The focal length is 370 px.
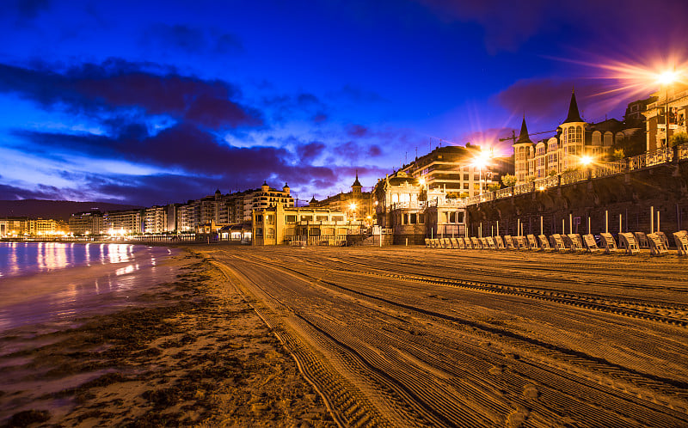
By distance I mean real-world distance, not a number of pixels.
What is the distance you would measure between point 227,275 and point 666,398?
1638 cm

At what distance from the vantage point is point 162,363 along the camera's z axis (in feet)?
16.5

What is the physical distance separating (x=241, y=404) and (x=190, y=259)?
104 ft

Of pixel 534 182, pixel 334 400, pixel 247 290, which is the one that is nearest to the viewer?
pixel 334 400

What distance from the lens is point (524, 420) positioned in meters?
3.07

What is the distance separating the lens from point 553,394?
3.52 meters

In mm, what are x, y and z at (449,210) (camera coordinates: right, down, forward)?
(13834, -508, 48344)

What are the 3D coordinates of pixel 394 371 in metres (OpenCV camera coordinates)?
(0.59, 1.84, 4.29)

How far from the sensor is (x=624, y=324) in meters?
5.75

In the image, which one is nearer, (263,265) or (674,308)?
(674,308)

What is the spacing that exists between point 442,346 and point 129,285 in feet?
46.1

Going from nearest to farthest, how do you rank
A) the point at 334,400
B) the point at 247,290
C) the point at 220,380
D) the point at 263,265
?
the point at 334,400 < the point at 220,380 < the point at 247,290 < the point at 263,265

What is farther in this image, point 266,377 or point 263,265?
point 263,265

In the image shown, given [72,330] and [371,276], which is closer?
[72,330]

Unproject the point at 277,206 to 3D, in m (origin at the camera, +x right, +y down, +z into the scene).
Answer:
(-13.41, -1.47, 74.06)

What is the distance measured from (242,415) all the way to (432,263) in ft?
54.5

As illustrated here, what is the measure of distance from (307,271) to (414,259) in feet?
26.6

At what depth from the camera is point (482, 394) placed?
11.7 feet

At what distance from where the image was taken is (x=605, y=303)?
729cm

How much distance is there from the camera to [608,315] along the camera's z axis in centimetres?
636

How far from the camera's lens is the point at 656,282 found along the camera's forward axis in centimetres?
962

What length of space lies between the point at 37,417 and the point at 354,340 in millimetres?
3762

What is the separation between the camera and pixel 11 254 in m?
55.2
